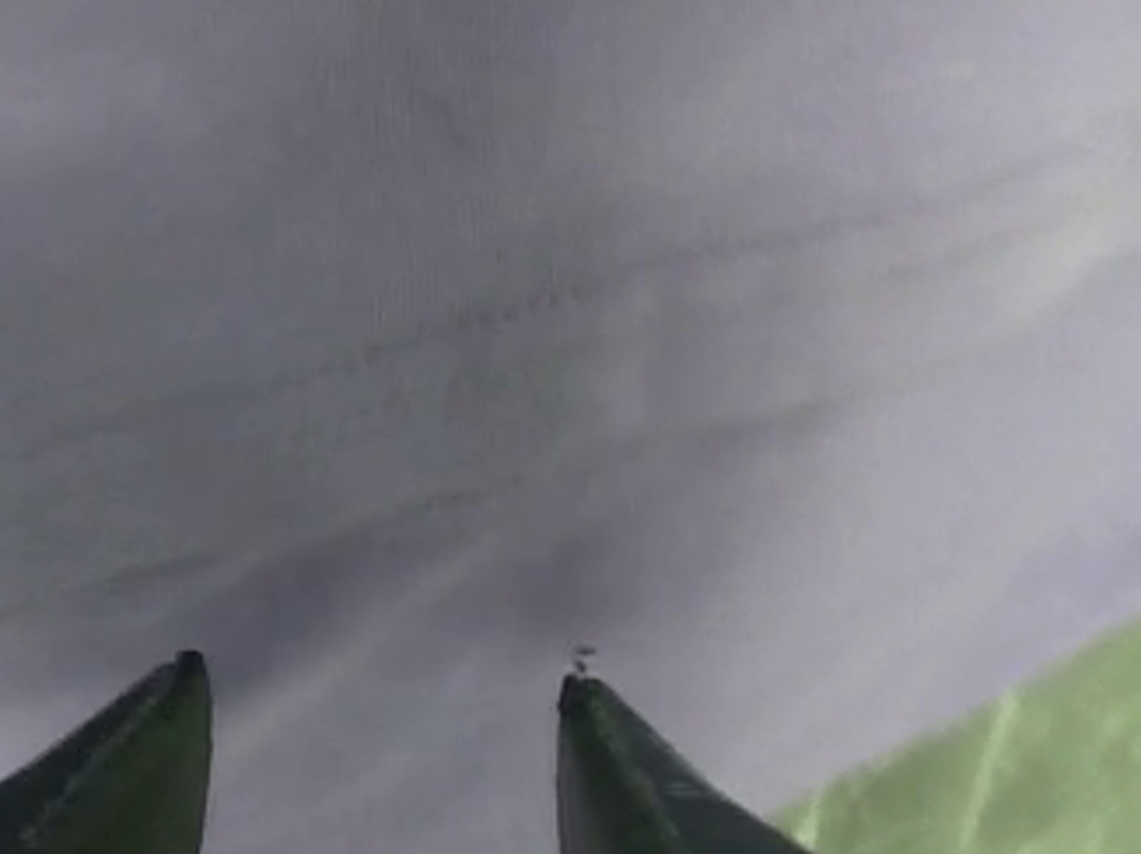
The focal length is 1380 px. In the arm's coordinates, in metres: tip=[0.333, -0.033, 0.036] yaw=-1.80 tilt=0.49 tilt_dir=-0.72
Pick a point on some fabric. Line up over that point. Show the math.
Fabric: pixel (803, 204)
Where the gripper would land: (339, 587)
Error right in the image ≈ 0.057 m
Error up in the image ≈ 0.046 m
Image right, in the arm's axes = (cos(yaw), sin(yaw)) = (cos(-1.80), sin(-1.80)) = (-0.227, -0.974)
Image up, in the arm's axes = (-sin(yaw), cos(yaw)) = (0.974, -0.227)
Move = error right * image right + error up * image up = 0.057 * (-0.227, -0.974) + 0.046 * (0.974, -0.227) = (0.032, -0.066) m
Target = tip + move = (0.333, -0.033) + (0.032, -0.066) = (0.365, -0.099) m
Distance to move = sqrt(0.032^2 + (-0.066)^2) = 0.073 m
Already lined up (within 0.02 m)? 0.073 >= 0.02, so no
